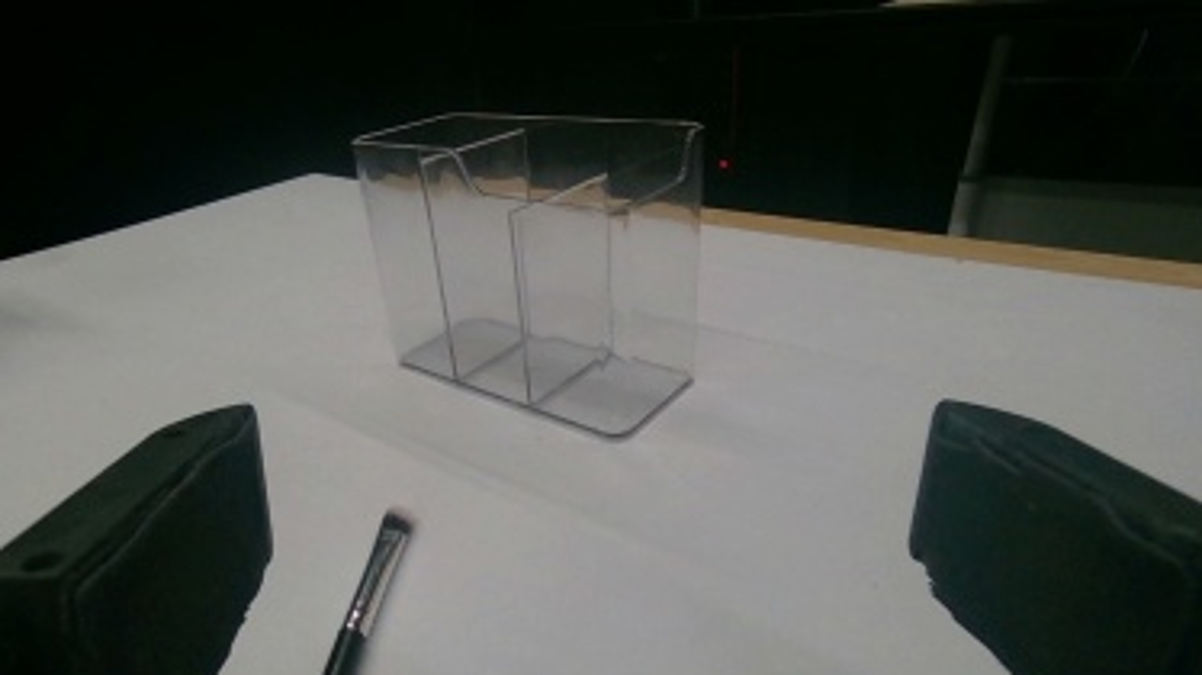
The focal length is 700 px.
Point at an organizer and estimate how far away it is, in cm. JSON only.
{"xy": [535, 213], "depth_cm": 23.1}
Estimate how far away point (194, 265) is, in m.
0.493
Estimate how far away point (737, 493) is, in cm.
22.7
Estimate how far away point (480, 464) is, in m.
0.253
